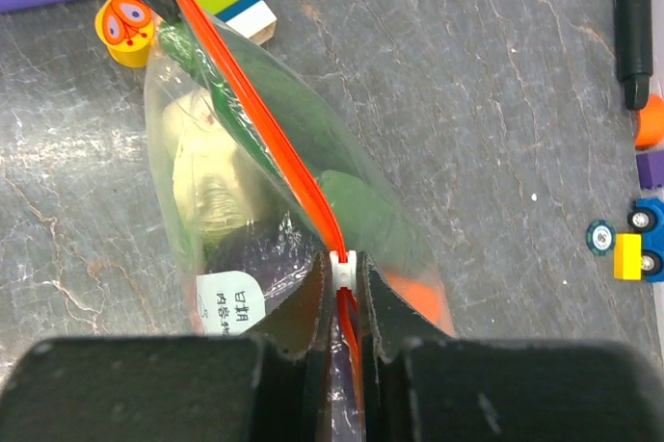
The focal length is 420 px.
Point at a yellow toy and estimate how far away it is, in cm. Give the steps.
Pixel: (627, 240)
Opposite edges: (627, 234), (627, 279)
Apparent size = 279 - 234 = 45 px
True size ≈ 4.9 cm
Distance from the camera = focal length · true size / apparent size = 420 · 4.9 / 45 = 45.7 cm
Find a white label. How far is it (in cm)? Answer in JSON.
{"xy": [229, 293], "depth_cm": 16.7}
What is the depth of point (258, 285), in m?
0.165
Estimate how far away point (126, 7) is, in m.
0.308
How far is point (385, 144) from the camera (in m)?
0.393
